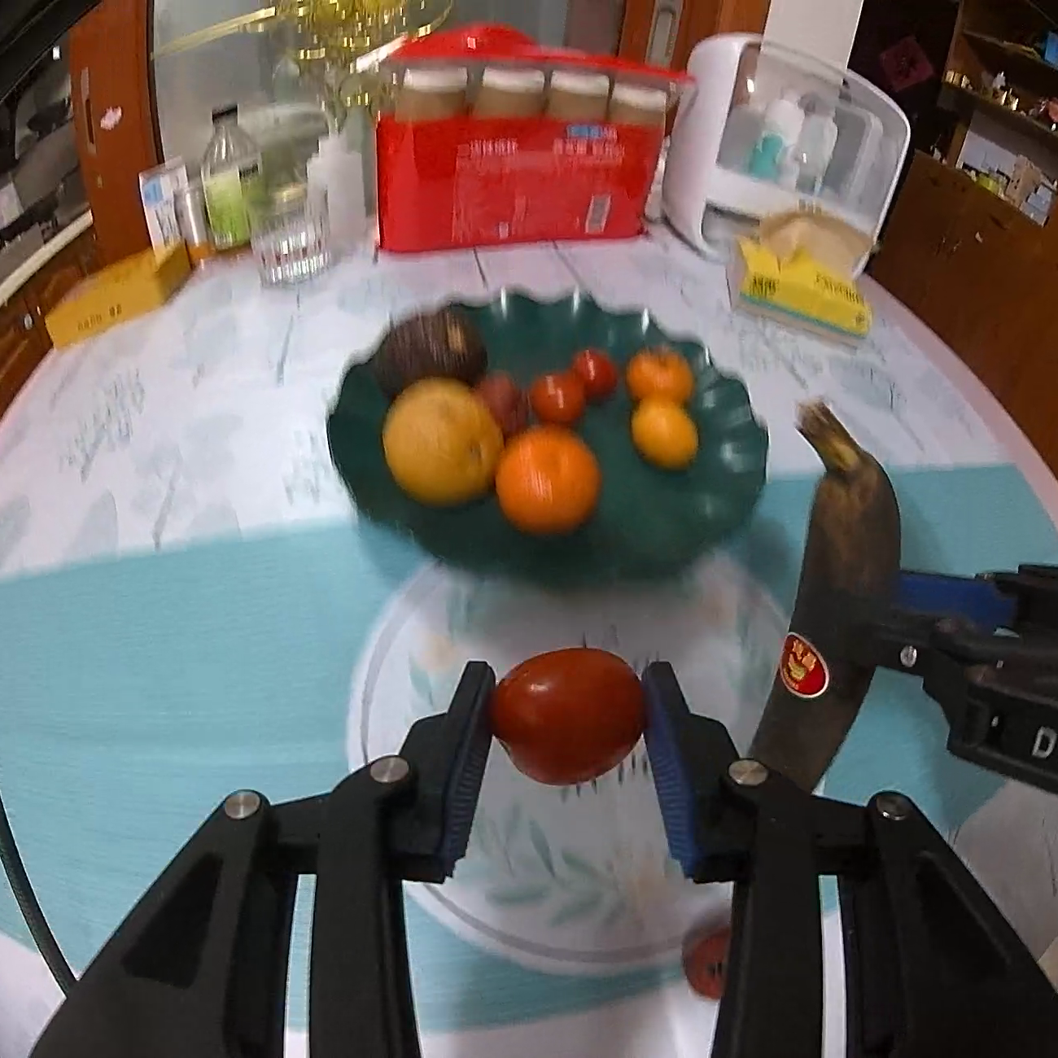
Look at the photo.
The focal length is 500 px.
Which object has less sideways clearance from the picture's left border, the yellow tissue pack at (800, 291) or the tomato at (570, 710)? Answer: the tomato
Moving the yellow tissue pack and the tomato at (570, 710) only sideways so that one eclipses the other as seen from the camera, which does the eclipsing, the tomato at (570, 710) or the yellow tissue pack? Answer: the tomato
If the camera's near clipping plane were pushed steadily outward, which of the yellow tissue pack or the tomato at (570, 710) would get clipped first? Answer: the tomato
Trimming the image from the top edge downward, which of the tomato at (570, 710) or the yellow tissue pack stays visible longer? Answer: the tomato
If the camera were centred on the tomato at (570, 710) and should pan to centre the yellow tissue pack, which pan direction would be an error, left or right? Answer: left
